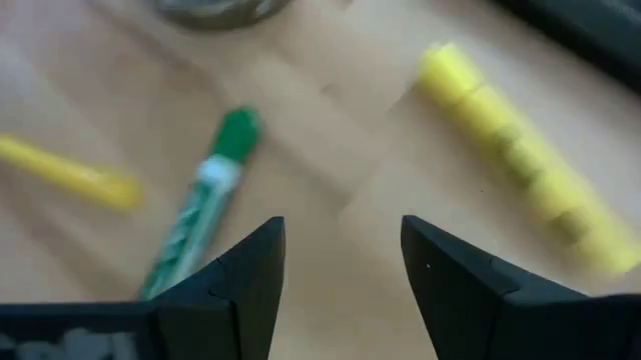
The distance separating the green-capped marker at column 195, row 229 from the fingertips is 6.9 centimetres.
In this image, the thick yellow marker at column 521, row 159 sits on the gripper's right.
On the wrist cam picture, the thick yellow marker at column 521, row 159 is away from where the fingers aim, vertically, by 1.4 centimetres up.
